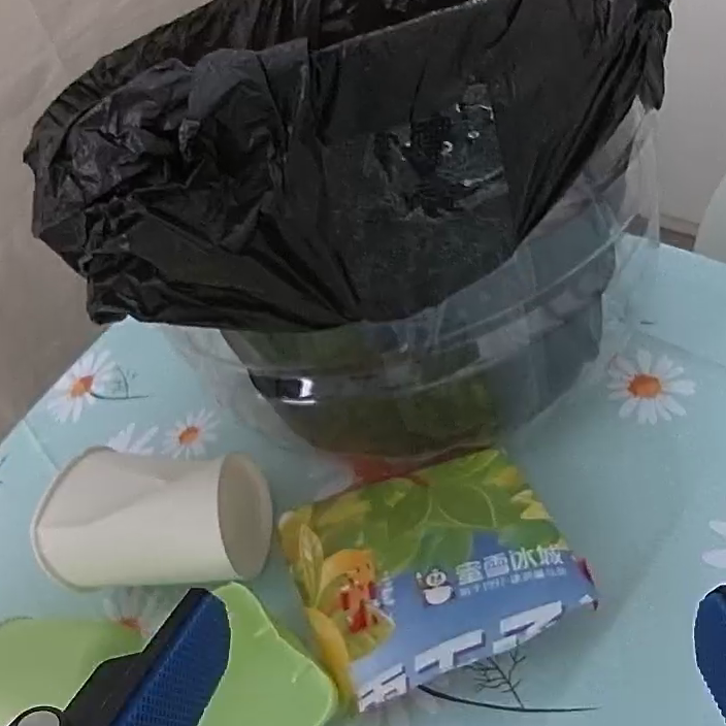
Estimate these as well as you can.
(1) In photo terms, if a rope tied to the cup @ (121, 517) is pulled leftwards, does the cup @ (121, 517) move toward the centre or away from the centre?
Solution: away from the centre
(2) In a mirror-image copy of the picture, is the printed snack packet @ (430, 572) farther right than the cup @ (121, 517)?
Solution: no
